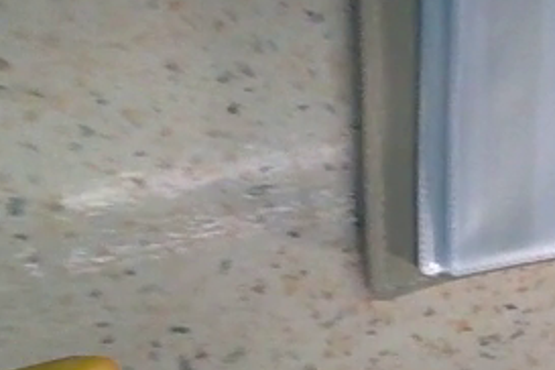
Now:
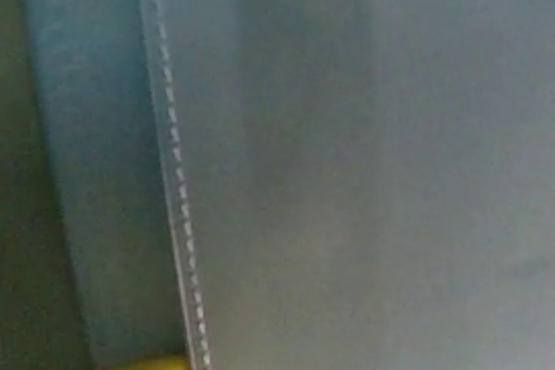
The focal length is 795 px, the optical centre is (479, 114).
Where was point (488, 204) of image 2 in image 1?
out of view
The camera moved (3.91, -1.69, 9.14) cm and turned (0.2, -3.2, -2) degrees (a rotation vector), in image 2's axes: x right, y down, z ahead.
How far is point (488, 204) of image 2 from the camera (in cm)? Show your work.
Same point in image 1: out of view, so can't triangulate
Depth ≈ 9.1 cm
